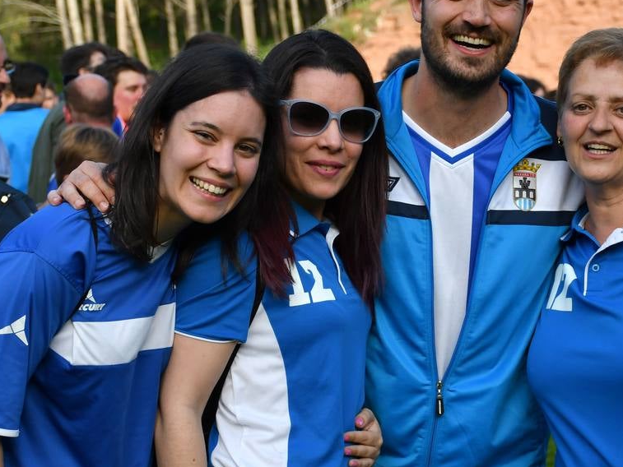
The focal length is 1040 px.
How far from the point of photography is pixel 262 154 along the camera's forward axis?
2.90 m

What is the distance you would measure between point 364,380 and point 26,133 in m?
6.05

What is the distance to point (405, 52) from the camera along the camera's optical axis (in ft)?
25.9

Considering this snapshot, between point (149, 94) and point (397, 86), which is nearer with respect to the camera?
point (149, 94)

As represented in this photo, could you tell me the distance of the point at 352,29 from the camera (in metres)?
33.0

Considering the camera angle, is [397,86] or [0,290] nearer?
[0,290]

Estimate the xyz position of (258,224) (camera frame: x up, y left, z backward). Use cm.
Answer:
(2, 15, -293)

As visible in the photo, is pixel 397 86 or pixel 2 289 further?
pixel 397 86

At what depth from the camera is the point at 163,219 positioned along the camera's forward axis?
8.95 feet

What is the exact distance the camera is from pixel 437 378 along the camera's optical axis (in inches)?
126

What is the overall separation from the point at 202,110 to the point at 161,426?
2.73ft

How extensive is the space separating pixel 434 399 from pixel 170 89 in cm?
123

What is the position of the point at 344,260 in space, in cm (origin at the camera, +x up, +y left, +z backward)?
(-8, -10, -313)

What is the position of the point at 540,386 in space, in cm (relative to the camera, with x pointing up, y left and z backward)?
(-45, -67, -304)

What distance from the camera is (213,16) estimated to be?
5452 cm

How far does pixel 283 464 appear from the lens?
2820 mm

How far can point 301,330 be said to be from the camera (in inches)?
112

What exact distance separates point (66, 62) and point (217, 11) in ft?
152

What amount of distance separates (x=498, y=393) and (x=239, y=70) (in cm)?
125

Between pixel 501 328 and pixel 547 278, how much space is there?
218 mm

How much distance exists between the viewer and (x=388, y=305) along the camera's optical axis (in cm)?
322
